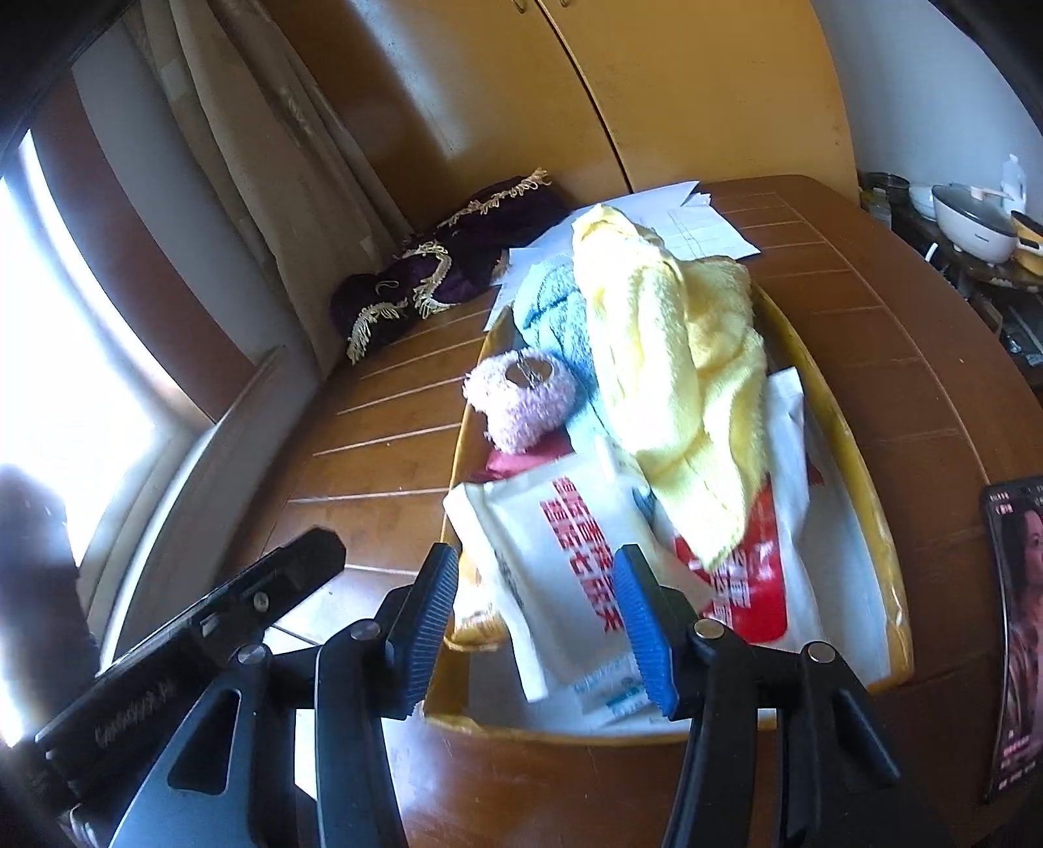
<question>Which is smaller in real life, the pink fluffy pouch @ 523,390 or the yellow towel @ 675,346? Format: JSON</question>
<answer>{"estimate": "pink fluffy pouch"}</answer>
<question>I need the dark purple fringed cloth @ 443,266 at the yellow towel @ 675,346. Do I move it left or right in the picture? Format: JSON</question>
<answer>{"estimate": "right"}</answer>
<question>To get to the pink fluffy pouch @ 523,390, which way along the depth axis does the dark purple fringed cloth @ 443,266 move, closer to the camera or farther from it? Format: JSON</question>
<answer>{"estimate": "closer"}</answer>
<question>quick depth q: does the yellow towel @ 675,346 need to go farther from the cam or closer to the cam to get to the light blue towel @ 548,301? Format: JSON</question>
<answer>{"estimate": "farther"}</answer>
